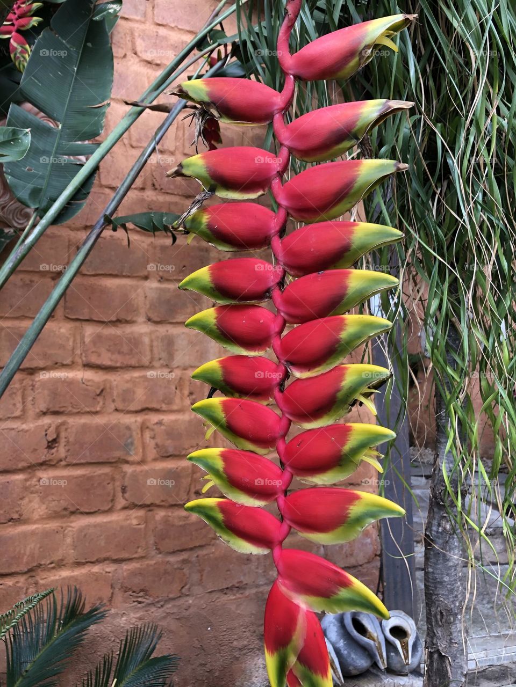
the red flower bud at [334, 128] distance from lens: 62.9 cm
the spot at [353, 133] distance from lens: 62.6 cm
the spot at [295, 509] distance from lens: 60.3 cm
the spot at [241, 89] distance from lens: 64.6 cm
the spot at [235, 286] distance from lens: 63.5 cm
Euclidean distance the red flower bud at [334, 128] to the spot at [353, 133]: 1.5 cm
